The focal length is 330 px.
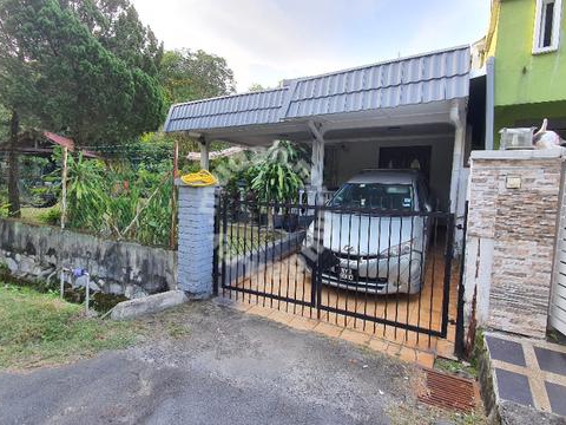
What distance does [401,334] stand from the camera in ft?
11.7

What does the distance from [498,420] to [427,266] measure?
11.2ft

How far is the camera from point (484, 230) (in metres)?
3.06

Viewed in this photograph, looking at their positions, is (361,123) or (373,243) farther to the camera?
(361,123)

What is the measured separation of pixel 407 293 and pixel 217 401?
103 inches

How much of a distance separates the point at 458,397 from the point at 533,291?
1.18 m

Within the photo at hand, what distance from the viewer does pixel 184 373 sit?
8.70ft

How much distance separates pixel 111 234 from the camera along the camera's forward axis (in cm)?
543

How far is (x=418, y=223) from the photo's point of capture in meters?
4.63

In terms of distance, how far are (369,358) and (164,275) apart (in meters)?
3.04

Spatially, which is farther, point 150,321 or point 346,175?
point 346,175

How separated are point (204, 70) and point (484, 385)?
23410mm

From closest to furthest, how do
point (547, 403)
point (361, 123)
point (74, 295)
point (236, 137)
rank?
point (547, 403), point (74, 295), point (361, 123), point (236, 137)

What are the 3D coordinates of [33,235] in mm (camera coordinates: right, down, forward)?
(-4832, 441, 6053)

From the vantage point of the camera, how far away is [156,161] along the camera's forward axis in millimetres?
6557

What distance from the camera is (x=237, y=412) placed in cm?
224

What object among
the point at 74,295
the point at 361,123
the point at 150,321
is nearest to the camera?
the point at 150,321

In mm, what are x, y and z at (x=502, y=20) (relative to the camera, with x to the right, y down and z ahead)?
(4113, -3605, 6319)

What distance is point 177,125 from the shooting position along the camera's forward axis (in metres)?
8.62

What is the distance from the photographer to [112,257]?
515 cm

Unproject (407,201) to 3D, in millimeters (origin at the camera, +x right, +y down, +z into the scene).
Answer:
(1918, -177, 5152)

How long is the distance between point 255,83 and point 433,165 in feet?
72.5
